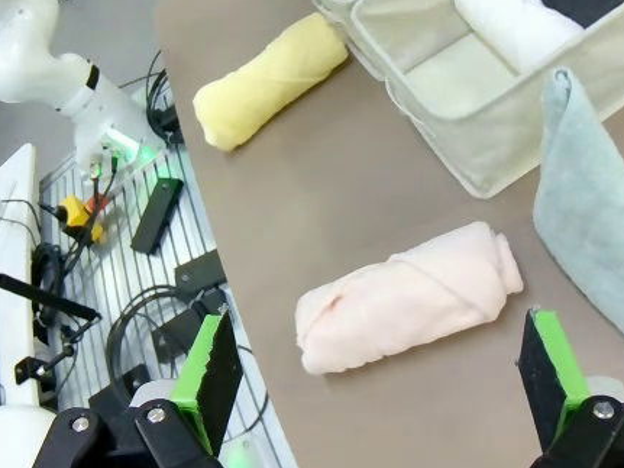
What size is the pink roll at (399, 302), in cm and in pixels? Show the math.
True size ≈ 21.2 cm
Endpoints: (297, 341), (513, 260)
Size in pixels = √((513 − 297)² + (341 − 260)²) = 231 px
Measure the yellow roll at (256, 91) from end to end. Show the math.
True size ≈ 21.6 cm
Endpoints: (202, 129), (336, 35)
Size in pixels = √((336 − 202)² + (129 − 35)²) = 164 px
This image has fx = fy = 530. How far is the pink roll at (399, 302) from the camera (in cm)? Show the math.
Distance = focal length × true size / size in pixels = 530 × 21.2 / 231 = 48.6 cm
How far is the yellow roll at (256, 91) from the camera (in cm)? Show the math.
Distance = focal length × true size / size in pixels = 530 × 21.6 / 164 = 69.8 cm
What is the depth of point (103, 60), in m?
2.847
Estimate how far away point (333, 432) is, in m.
0.489
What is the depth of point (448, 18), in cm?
62.9
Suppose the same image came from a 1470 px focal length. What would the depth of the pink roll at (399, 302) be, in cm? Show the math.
Distance = focal length × true size / size in pixels = 1470 × 21.2 / 231 = 134.9 cm
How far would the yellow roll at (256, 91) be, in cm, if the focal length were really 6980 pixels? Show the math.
Distance = focal length × true size / size in pixels = 6980 × 21.6 / 164 = 919.3 cm
